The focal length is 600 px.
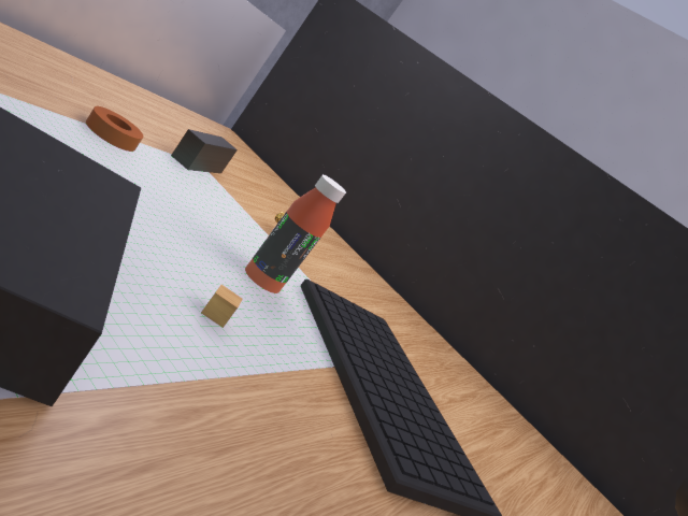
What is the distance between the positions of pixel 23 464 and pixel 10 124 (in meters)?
0.261

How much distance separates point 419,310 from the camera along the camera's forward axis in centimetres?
96.8

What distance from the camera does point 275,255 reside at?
2.010ft

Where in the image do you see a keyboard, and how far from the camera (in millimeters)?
(396, 410), 542 millimeters

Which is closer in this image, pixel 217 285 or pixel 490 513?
pixel 490 513

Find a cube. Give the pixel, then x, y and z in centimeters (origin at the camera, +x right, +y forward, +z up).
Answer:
(221,305), at (-10.1, 49.2, -4.0)

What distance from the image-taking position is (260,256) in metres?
0.621

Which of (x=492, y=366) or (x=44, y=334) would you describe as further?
(x=492, y=366)

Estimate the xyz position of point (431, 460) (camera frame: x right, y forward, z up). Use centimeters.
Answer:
(7.4, 50.4, -17.1)

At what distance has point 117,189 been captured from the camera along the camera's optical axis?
1.483 feet

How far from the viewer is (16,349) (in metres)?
0.290

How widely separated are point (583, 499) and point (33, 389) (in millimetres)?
661

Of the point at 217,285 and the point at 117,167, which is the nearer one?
the point at 217,285

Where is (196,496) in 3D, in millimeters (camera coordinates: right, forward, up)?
(-80, 324, -130)

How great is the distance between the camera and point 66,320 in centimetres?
28.9

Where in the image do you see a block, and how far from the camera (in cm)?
[203,152], 79.3 cm

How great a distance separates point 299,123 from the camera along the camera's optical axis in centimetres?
113.5

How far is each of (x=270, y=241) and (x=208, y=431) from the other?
0.897 feet

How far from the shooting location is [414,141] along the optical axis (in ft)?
3.313

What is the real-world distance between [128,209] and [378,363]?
0.976 feet
